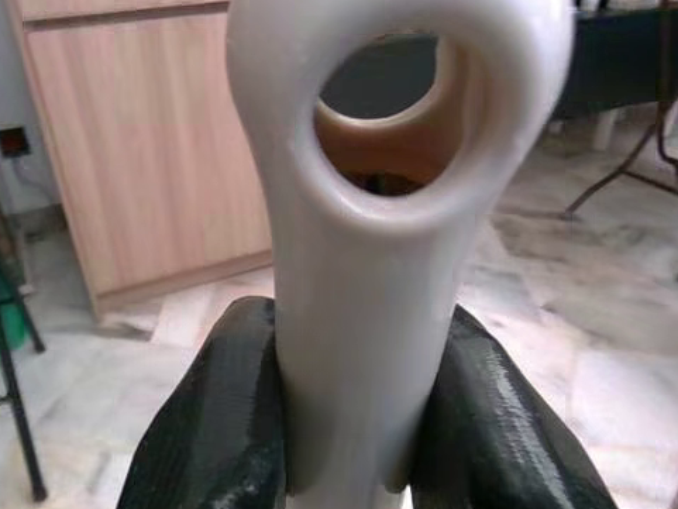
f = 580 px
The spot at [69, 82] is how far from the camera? It's roughly 110 cm from the lens.
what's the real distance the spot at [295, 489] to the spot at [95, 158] 124 cm
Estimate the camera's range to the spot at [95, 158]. That's 119 cm.
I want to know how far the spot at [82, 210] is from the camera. The spot at [82, 210] sits about 122 cm away.
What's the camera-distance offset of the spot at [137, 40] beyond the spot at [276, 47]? About 107 cm.
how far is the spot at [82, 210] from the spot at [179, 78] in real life Best guess: 36 cm.
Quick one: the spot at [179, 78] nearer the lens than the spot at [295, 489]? no
